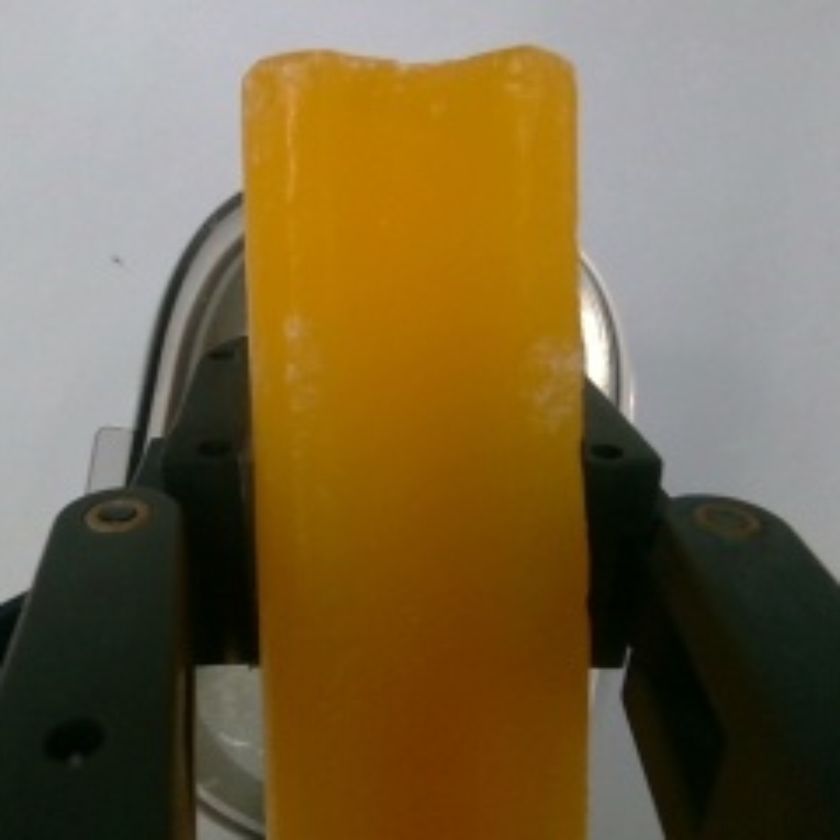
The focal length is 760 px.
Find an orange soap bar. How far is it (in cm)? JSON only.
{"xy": [407, 155], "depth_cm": 7.6}
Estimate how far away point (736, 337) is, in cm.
18.2
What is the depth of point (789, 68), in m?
0.185
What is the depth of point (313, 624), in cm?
7.7
